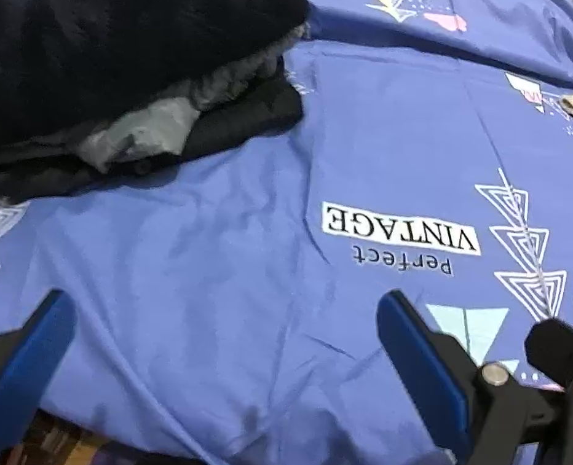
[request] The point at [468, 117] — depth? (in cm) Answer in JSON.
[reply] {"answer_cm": 48.1}
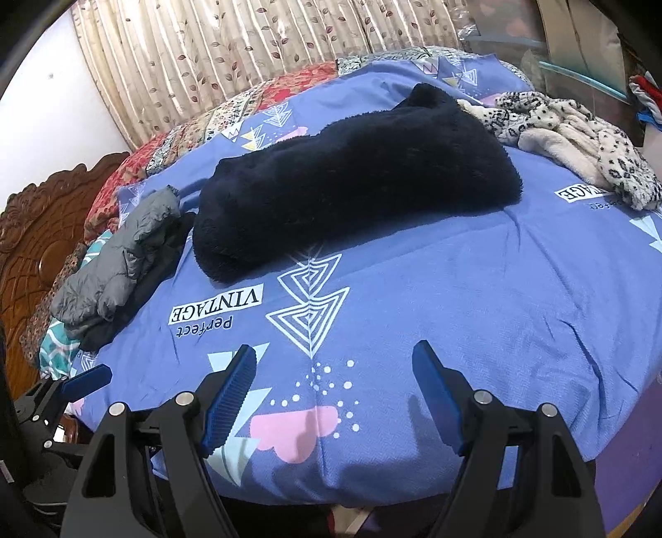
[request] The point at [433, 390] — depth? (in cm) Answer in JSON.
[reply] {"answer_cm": 8.6}
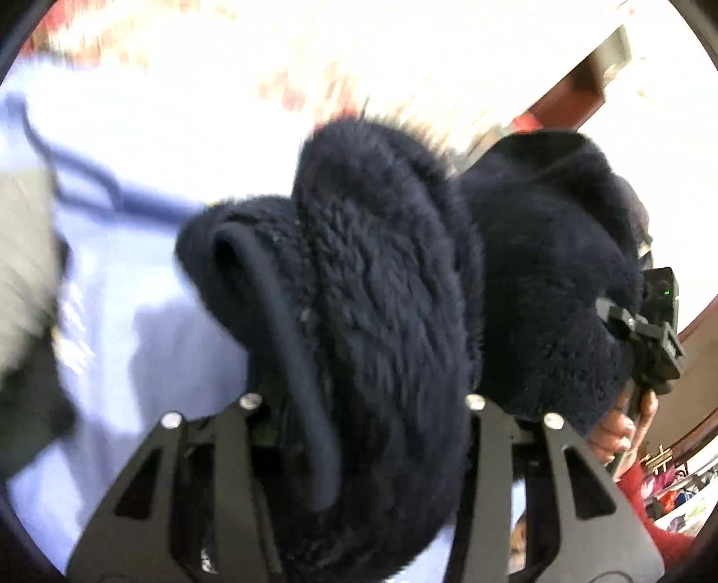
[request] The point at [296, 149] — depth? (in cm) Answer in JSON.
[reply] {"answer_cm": 42.1}
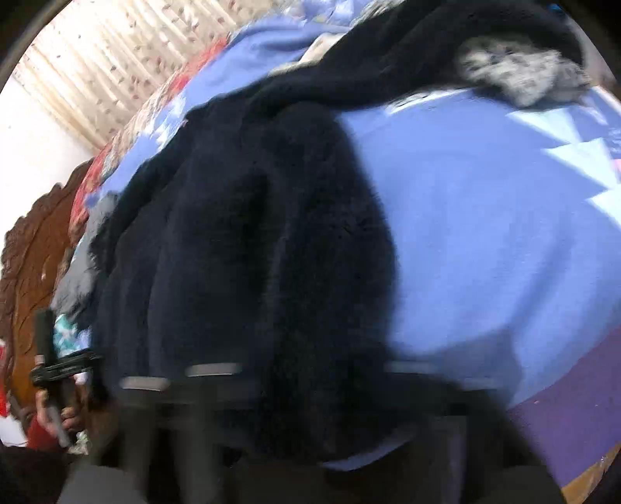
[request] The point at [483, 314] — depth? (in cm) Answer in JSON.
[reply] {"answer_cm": 8.6}
